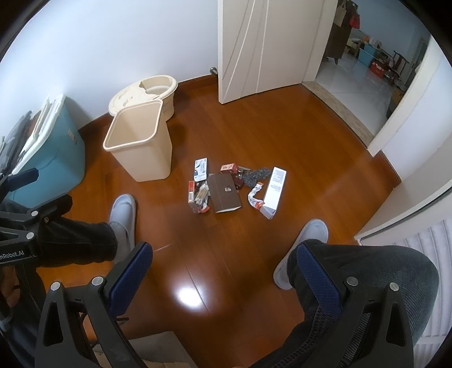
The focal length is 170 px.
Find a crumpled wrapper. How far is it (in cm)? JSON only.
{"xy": [254, 195], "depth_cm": 67.6}
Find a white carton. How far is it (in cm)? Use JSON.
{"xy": [275, 184], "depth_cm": 64.8}
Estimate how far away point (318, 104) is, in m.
1.040
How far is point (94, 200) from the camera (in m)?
0.649
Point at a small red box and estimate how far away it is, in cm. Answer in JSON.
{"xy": [228, 168], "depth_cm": 69.2}
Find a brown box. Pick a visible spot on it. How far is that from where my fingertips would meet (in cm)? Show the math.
Where the fingertips would meet: pixel (224, 239), depth ≈ 12.9 cm
Brown box: pixel (225, 192), depth ≈ 62.4 cm
Ahead = object depth - fingertip depth = 62.4 - 12.9 = 49.5 cm
Right of the fingertips ≈ 0.5 cm
Down from the fingertips ≈ -3.1 cm
Distance = √(ahead² + right² + down²) = √(49.5² + 0.5² + (-3.1)²) = 49.6 cm
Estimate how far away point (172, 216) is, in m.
0.632
